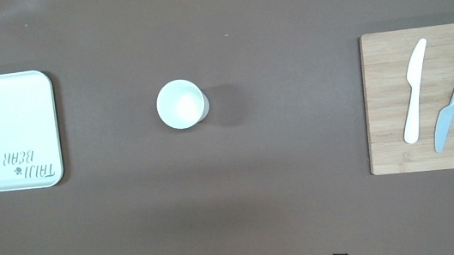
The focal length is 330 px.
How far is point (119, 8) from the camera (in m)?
0.603
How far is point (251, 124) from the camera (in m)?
0.595
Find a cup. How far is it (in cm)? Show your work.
Position in the image: (182, 104)
Edge pixels: (164, 122), (198, 88)
Size in the image = √((198 − 164)² + (122 − 88)²) = 48 px
Actual size ≈ 7.7 cm
Depth = focal length × actual size ÷ size in the image = 330 × 7.7 ÷ 48 = 52.9 cm
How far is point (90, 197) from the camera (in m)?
0.631
